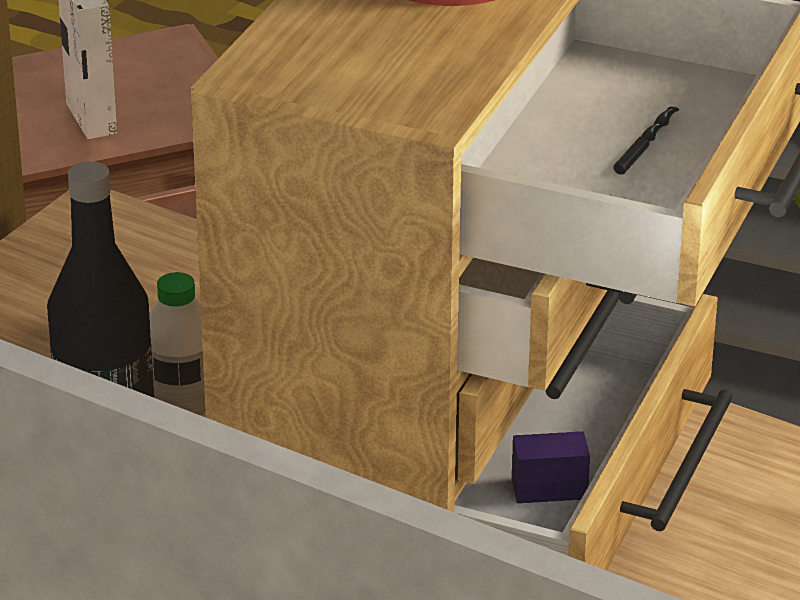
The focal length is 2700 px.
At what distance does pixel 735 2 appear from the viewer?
1.90 metres

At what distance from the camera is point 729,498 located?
2133 mm

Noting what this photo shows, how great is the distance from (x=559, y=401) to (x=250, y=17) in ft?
8.59

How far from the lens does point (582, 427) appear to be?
2.03 metres

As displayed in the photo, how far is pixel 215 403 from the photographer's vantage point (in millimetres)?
1852

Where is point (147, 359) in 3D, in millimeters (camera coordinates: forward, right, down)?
(2041, -191, 45)

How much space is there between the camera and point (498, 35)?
178.3 cm

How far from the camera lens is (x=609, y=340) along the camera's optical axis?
2095mm

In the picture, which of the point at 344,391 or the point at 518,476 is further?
the point at 518,476

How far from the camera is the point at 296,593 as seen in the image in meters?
1.41

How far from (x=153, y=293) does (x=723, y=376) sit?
148.6 cm

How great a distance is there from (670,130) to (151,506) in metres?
0.57

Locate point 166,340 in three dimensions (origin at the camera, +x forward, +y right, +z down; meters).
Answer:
(2.150, -0.186, 0.032)

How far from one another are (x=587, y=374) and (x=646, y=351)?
49mm

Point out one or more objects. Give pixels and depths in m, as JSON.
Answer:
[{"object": "bottle", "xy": [177, 344], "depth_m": 2.150}]

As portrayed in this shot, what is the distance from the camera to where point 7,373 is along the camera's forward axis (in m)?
1.45

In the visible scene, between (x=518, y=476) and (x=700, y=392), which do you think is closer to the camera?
(x=518, y=476)

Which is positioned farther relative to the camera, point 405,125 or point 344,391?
point 344,391
